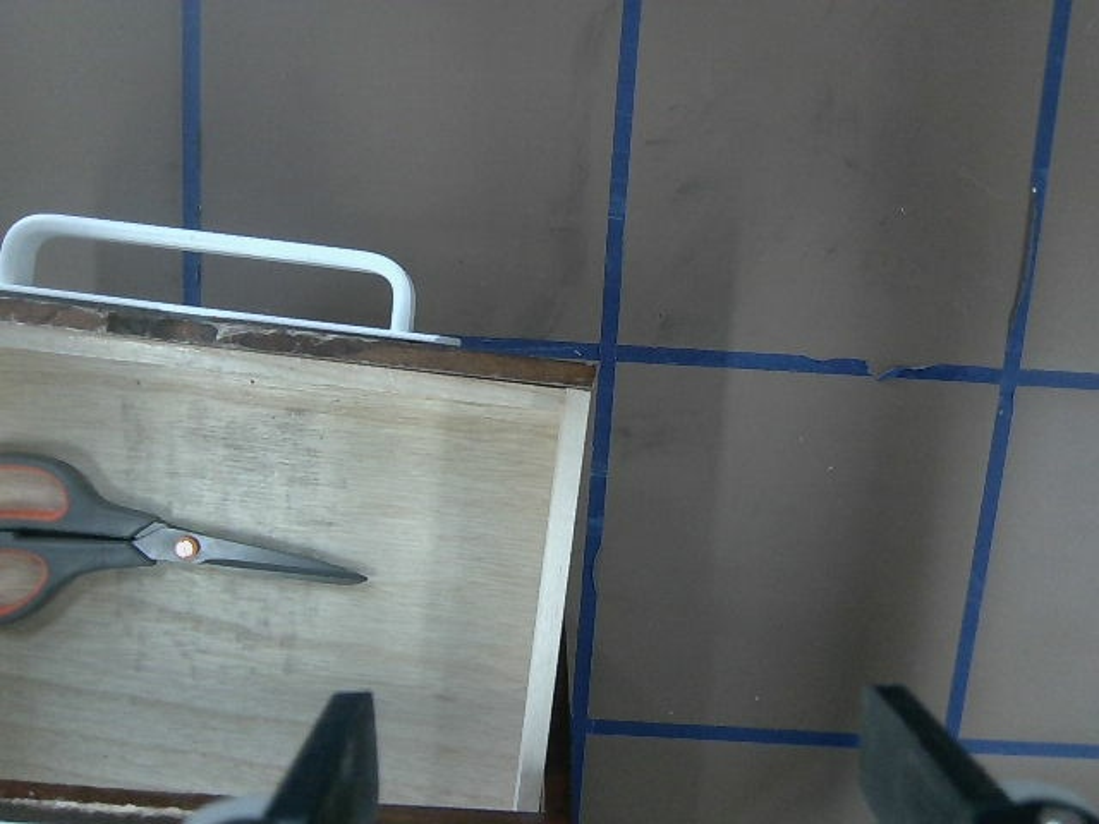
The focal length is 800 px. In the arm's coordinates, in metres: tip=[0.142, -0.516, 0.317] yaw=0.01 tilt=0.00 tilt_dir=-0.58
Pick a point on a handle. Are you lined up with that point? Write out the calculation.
Handle: at (36, 565)
Going straight down, the gripper lands at: (583, 509)
Error right in the picture: about -0.246 m
Error up in the picture: about -0.024 m
Picture right, in the arm's axes = (cos(yaw), sin(yaw)) = (cos(0.01), sin(0.01)) = (1.000, 0.010)
Picture up, in the arm's axes = (-sin(yaw), cos(yaw)) = (-0.010, 1.000)
Move = error right * picture right + error up * picture up = -0.246 * (1.000, 0.010) + (-0.024) * (-0.010, 1.000) = (-0.246, -0.026) m
Goal = tip + move = (0.142, -0.516) + (-0.246, -0.026) = (-0.104, -0.542) m
Distance to move = sqrt((-0.246)^2 + (-0.026)^2) = 0.247 m
Lined up (within 0.02 m)? 0.247 >= 0.02, so no
